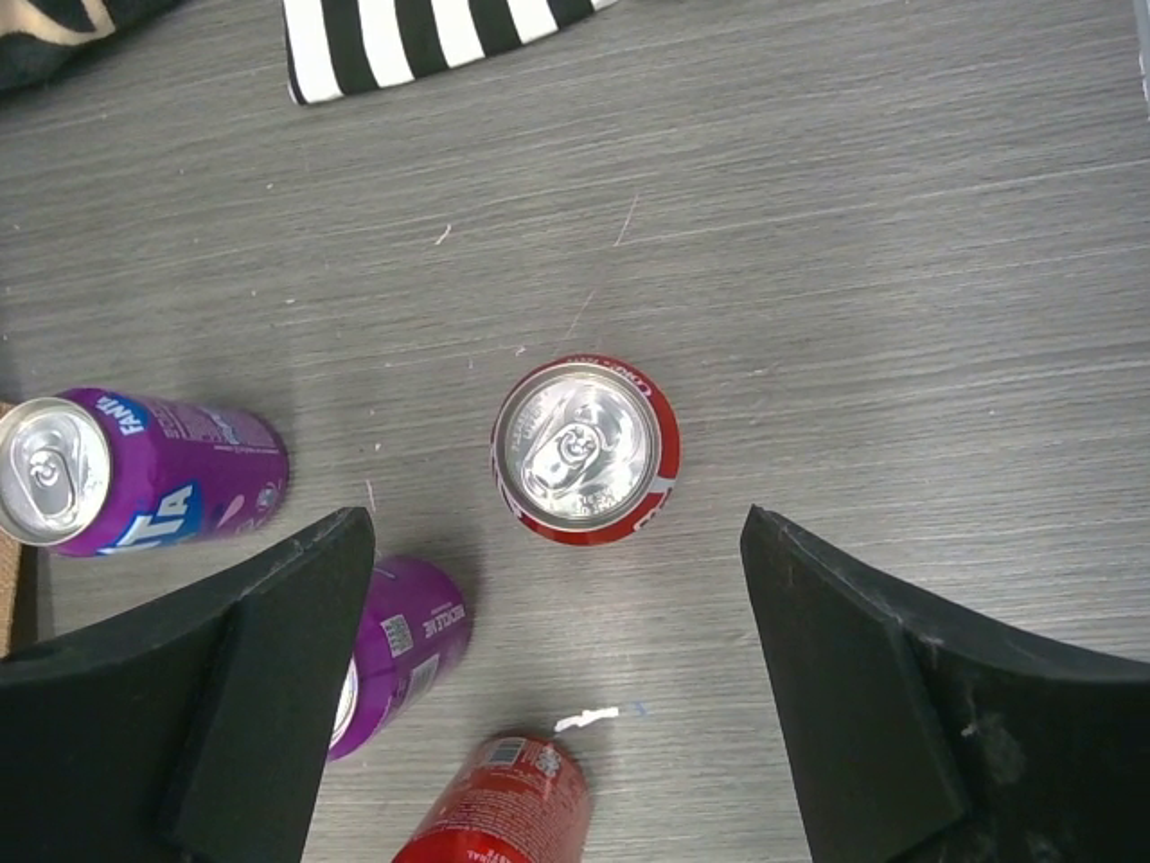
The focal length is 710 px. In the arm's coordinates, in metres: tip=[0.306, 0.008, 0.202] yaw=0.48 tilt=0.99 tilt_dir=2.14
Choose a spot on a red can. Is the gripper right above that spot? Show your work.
Red can: pixel (584, 435)
Spot straight below the gripper: (592, 523)
Offset right in the image: about -0.002 m
Offset up in the image: about 0.027 m
Image right, in the arm's axes = (cos(yaw), sin(yaw)) = (cos(0.48), sin(0.48)) = (0.887, 0.462)
Image up, in the arm's axes = (-sin(yaw), cos(yaw)) = (-0.462, 0.887)
Move = offset right * image right + offset up * image up = -0.002 * (0.887, 0.462) + 0.027 * (-0.462, 0.887) = (-0.014, 0.023) m
Goal = tip + move = (0.306, 0.008) + (-0.014, 0.023) = (0.292, 0.031) m
Length of the move = sqrt((-0.014)^2 + 0.023^2) = 0.027 m
Lined up (within 0.02 m)? 0.027 >= 0.02, so no
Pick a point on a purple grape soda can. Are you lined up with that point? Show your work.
Purple grape soda can: pixel (110, 471)
Spot straight below the gripper: (592, 523)
Offset right in the image: about -0.173 m
Offset up in the image: about 0.019 m
Image right, in the arm's axes = (cos(yaw), sin(yaw)) = (cos(0.48), sin(0.48)) = (0.887, 0.462)
Image up, in the arm's axes = (-sin(yaw), cos(yaw)) = (-0.462, 0.887)
Move = offset right * image right + offset up * image up = -0.173 * (0.887, 0.462) + 0.019 * (-0.462, 0.887) = (-0.162, -0.063) m
Goal = tip + move = (0.306, 0.008) + (-0.162, -0.063) = (0.144, -0.055) m
Length of the move = sqrt((-0.162)^2 + (-0.063)^2) = 0.174 m
Lined up (within 0.02 m)? 0.174 >= 0.02, so no
